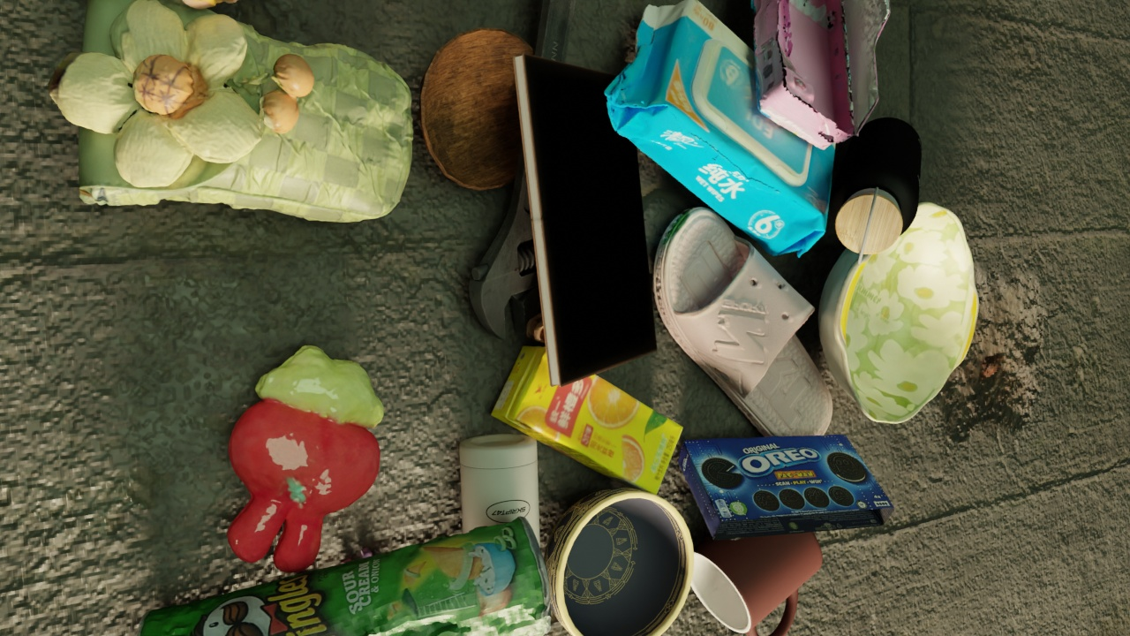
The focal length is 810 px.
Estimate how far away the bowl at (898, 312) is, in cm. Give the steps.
Edges: (919, 205), (919, 411)
Real size parallel to the image plane ≈ 18.0 cm
Size in pixels = 411 − 205 = 206 px
Distance from the camera = focal length × real size / size in pixels = 810 × 18.0 / 206 = 70.8 cm
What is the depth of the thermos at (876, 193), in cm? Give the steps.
Edges: (880, 118), (871, 254)
Real size parallel to the image plane ≈ 10.6 cm
Size in pixels = √((880 − 871)² + (254 − 118)²) = 136 px
Distance from the camera = focal length × real size / size in pixels = 810 × 10.6 / 136 = 63.1 cm
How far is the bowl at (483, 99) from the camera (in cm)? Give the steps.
Edges: (482, 29), (463, 187)
Real size parallel to the image plane ≈ 10.6 cm
Size in pixels = √((482 − 463)² + (187 − 29)²) = 159 px
Distance from the camera = focal length × real size / size in pixels = 810 × 10.6 / 159 = 54.0 cm
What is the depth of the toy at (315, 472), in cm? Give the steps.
Edges: (353, 362), (246, 562)
Real size parallel to the image plane ≈ 13.7 cm
Size in pixels = √((353 − 246)² + (562 − 362)²) = 227 px
Distance from the camera = focal length × real size / size in pixels = 810 × 13.7 / 227 = 48.9 cm
